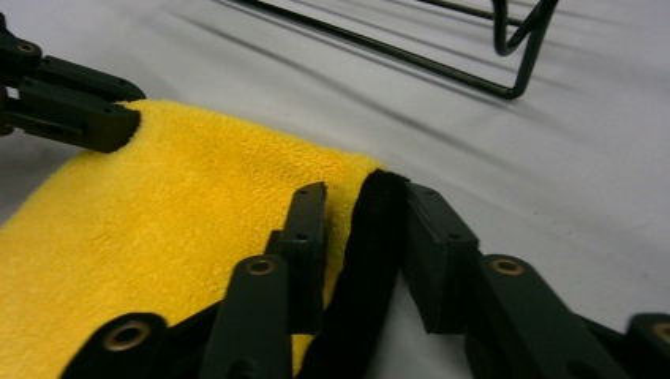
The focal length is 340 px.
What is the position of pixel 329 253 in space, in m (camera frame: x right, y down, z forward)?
(-0.001, 0.016, 0.088)

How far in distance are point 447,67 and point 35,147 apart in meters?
0.218

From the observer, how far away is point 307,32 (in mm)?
174

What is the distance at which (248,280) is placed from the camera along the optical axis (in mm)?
62

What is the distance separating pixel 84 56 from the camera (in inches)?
8.73

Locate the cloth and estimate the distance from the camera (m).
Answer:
(182,237), 0.102 m

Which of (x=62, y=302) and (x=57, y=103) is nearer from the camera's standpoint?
(x=62, y=302)

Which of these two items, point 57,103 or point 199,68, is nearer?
point 57,103

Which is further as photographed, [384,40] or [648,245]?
[384,40]

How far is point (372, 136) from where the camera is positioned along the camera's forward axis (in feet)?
0.441

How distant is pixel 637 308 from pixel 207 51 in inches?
8.23

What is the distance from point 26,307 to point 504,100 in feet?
0.614

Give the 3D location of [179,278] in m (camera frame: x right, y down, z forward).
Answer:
(-0.043, 0.025, 0.095)

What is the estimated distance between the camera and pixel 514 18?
14.4 centimetres

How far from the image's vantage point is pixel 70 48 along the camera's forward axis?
0.761 ft

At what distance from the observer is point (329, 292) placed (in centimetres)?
8.5

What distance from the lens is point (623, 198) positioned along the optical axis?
0.101 meters

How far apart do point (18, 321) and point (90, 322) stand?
0.047 m
